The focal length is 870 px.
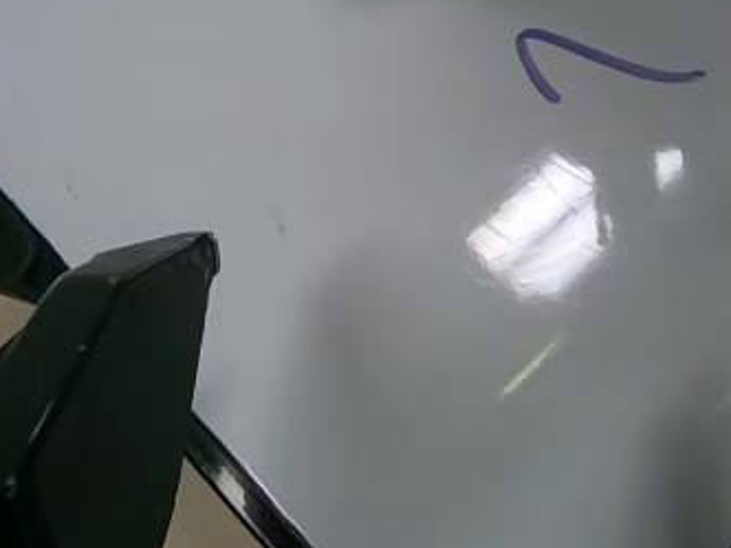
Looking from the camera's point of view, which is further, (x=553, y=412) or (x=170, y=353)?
(x=553, y=412)

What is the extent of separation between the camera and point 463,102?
14.6 centimetres

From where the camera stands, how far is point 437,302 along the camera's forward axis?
0.443ft

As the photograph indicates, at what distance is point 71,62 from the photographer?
15.4cm

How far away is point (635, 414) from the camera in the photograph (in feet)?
0.409

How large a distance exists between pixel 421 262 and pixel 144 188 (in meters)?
0.048

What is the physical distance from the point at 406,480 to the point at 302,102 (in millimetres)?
65

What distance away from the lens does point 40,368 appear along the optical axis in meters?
0.070

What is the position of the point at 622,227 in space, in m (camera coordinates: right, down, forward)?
(0.041, -0.007, 0.135)

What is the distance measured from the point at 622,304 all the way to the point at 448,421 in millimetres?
32

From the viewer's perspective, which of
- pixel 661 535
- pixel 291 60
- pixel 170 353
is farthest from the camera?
pixel 291 60

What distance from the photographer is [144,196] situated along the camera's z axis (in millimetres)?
145

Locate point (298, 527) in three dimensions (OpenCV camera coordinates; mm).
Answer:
(-9, 35, 124)

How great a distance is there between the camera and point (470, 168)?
0.142 m

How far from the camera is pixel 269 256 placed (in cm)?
14.0

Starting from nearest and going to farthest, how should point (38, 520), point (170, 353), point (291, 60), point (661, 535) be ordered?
point (38, 520) → point (170, 353) → point (661, 535) → point (291, 60)

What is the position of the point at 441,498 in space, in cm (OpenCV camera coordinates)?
(1.1, 3.1, 12.4)

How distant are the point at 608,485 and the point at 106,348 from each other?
0.077 metres

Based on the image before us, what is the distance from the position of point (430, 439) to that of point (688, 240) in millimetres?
50

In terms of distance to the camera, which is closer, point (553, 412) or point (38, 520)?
point (38, 520)

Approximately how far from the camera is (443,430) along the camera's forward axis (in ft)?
0.419

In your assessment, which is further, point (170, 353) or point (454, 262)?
point (454, 262)

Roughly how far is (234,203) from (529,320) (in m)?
0.051
